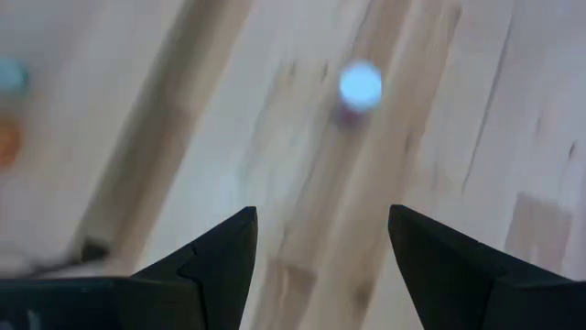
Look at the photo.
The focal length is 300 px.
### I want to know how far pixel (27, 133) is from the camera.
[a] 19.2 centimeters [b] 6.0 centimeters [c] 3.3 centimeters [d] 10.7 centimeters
a

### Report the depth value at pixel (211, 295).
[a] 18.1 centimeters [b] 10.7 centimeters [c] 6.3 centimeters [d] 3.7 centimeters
c

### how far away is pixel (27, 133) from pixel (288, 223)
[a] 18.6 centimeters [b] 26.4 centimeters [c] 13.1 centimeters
a

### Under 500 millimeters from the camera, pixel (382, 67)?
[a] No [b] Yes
b

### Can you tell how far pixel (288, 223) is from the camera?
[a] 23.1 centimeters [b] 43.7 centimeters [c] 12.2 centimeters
a

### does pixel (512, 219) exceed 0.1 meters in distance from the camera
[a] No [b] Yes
b

